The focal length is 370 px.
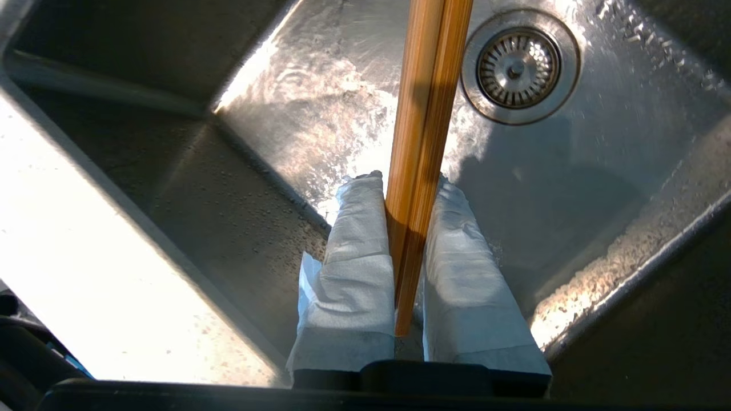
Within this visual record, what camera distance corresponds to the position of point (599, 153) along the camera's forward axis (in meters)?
0.376

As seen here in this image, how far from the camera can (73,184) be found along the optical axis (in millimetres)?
230

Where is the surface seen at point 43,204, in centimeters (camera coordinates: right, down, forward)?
(-20.7, -0.1, 23.4)

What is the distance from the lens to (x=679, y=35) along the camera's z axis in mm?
352

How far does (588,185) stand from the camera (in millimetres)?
379

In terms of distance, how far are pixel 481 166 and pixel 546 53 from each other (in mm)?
135

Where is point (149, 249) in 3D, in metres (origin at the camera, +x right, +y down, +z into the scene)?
(-0.133, 0.026, 0.225)

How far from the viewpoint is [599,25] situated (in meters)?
0.371

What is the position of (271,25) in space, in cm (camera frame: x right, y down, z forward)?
(-11.1, -21.2, 42.9)

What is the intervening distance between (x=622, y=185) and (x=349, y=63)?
0.318 metres

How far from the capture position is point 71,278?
0.234m

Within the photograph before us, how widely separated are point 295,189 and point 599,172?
0.329 meters

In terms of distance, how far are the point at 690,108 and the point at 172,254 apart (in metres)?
0.476

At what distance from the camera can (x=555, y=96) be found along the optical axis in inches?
15.04

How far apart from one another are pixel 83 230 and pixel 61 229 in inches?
0.62

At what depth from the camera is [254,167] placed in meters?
0.433

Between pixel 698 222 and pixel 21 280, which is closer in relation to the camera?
pixel 21 280

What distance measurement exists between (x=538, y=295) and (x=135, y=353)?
1.196ft

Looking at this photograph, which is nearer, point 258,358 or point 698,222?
point 258,358

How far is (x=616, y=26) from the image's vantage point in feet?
1.209
